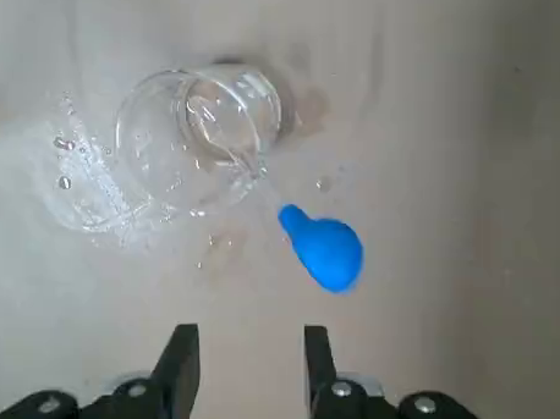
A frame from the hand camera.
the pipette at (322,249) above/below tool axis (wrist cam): 1.8 centimetres up.
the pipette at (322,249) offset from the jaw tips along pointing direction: 5.7 centimetres.
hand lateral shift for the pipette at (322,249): 2.7 centimetres right.
